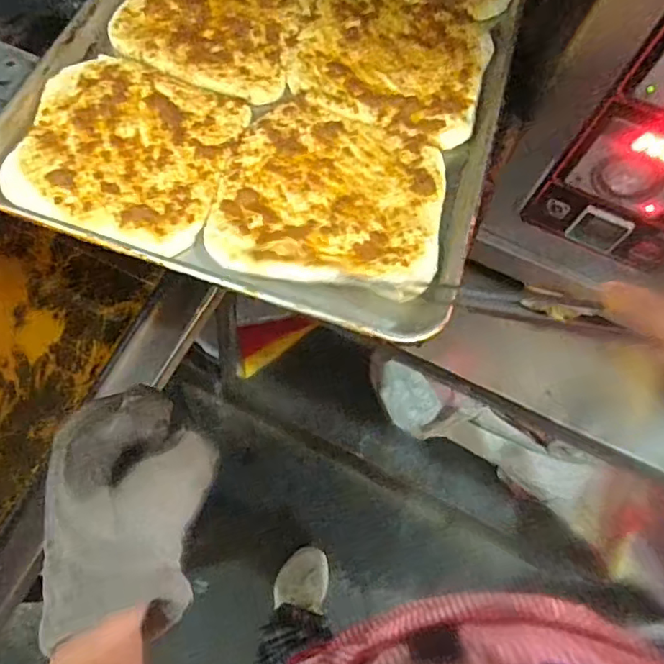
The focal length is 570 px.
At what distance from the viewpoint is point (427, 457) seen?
1178mm

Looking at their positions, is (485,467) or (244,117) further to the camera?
(485,467)

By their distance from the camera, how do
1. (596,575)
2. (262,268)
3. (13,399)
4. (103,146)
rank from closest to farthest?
(262,268) → (103,146) → (13,399) → (596,575)

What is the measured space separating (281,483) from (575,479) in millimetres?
603

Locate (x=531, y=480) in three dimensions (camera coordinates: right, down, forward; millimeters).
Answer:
(369, 277, 1139)

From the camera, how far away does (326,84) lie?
531 mm

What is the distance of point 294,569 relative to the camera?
1213 millimetres

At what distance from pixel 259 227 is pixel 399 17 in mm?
300

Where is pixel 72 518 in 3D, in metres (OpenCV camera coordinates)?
(-0.167, 0.119, 0.355)

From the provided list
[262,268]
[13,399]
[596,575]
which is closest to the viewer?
[262,268]

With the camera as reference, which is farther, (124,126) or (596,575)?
(596,575)

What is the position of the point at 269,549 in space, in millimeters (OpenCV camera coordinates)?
(-145, 485, 1288)

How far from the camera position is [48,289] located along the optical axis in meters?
0.628

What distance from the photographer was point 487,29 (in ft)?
1.932

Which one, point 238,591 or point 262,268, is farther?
point 238,591

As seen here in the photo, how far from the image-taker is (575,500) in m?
1.122

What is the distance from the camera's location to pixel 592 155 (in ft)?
1.846

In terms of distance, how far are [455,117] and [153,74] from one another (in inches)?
11.15

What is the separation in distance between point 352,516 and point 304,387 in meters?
0.338

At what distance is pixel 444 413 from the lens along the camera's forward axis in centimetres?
109.4

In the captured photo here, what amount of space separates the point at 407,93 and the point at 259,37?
6.21 inches

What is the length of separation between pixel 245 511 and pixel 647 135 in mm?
1085

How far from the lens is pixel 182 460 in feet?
1.260
